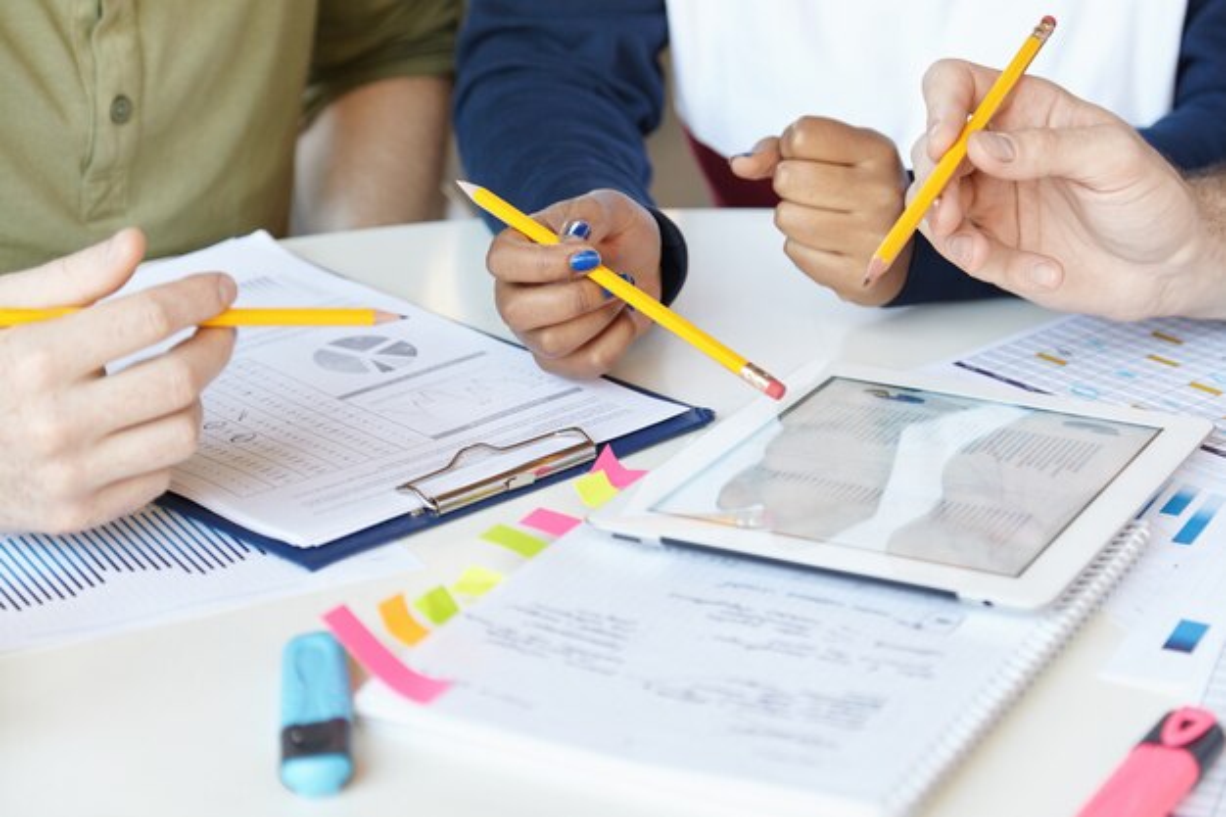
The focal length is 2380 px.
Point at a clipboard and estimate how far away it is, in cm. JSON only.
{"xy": [463, 492], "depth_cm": 113.3}
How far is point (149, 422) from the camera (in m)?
1.070
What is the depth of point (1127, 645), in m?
1.011
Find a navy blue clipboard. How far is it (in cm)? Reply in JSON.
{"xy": [424, 522], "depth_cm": 111.4}
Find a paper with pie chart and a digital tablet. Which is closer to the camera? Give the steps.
Paper with pie chart: pixel (363, 402), depth: about 124.3 cm
Digital tablet: pixel (913, 484), depth: about 109.2 cm
Comparison: 109.2 < 124.3
Closer to the camera: digital tablet
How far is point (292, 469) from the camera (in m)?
1.166
